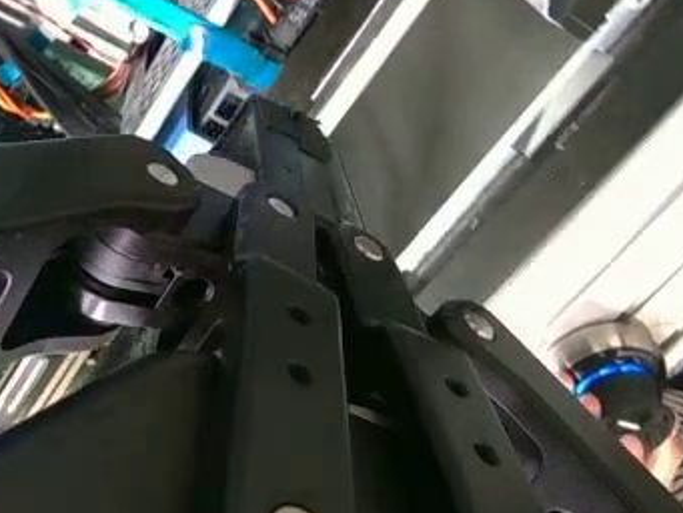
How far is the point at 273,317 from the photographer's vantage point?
0.291ft

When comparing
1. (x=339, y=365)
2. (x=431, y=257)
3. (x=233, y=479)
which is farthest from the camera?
(x=431, y=257)

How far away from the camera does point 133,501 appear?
6.8 cm

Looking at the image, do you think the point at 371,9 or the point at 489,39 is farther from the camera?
the point at 489,39

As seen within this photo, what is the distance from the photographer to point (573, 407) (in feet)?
0.377

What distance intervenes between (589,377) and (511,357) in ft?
1.274

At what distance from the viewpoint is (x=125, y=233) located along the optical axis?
10.3 cm

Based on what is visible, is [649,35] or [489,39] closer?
[649,35]

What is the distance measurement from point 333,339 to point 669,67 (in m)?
0.142

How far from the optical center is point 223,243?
0.115 meters

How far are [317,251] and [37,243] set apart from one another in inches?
1.99

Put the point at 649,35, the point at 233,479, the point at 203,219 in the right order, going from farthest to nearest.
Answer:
1. the point at 649,35
2. the point at 203,219
3. the point at 233,479

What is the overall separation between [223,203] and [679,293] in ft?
1.401

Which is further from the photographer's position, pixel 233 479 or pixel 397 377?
pixel 397 377

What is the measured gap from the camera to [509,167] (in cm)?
21.3

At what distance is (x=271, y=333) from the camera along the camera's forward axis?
8.6 cm

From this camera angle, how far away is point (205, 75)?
0.682 feet

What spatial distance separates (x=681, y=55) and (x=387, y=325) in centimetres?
12.8

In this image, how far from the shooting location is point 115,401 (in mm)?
76

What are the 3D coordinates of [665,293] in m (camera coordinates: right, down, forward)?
(0.184, 0.020, 0.491)

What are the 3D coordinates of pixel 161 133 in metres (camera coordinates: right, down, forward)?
(-0.050, -0.034, 0.213)

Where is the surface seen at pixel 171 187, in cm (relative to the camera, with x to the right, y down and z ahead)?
(-2.4, -1.0, 11.0)
